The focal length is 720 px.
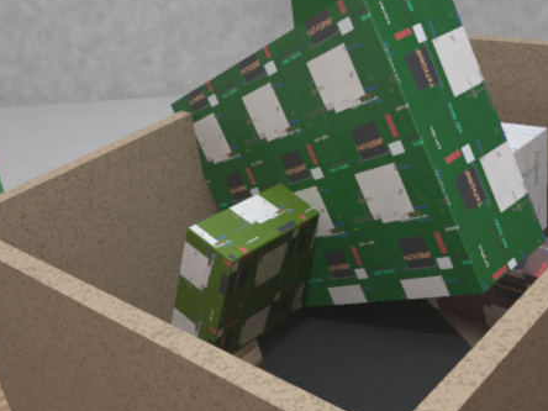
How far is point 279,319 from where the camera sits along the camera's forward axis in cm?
48.3

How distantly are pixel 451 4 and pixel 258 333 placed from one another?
9.04 inches

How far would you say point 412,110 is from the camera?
1.182 feet

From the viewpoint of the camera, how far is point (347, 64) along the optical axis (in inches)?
14.85

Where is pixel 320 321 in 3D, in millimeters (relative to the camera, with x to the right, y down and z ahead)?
(32, 80, 497)

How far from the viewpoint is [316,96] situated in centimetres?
40.3

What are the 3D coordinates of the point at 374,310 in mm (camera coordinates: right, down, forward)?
(68, 71, 486)

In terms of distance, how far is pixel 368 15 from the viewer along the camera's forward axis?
355mm

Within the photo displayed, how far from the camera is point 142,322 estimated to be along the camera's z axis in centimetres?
28.3

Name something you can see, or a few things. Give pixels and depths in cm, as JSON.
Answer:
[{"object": "box", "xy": [374, 146], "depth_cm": 38.6}]

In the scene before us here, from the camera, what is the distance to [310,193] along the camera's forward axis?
0.440 m

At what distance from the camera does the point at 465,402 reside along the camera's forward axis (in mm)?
223
